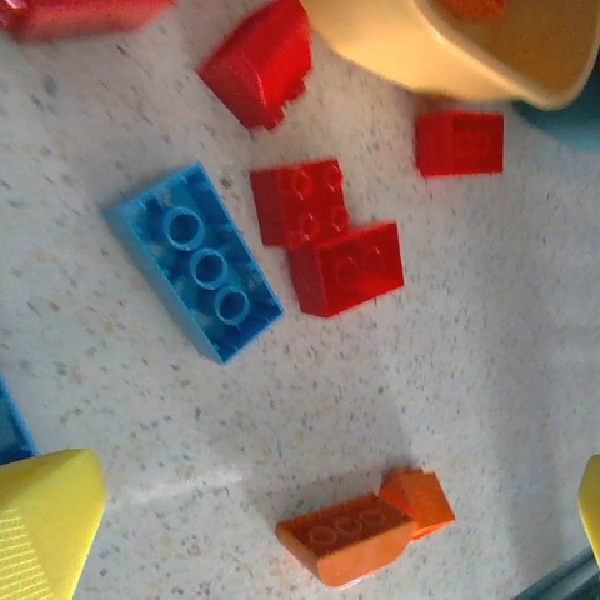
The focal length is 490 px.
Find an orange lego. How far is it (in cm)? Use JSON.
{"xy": [354, 538], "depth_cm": 22.7}
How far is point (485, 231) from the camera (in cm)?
30.5
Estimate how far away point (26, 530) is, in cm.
7.2
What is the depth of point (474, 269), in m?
0.302
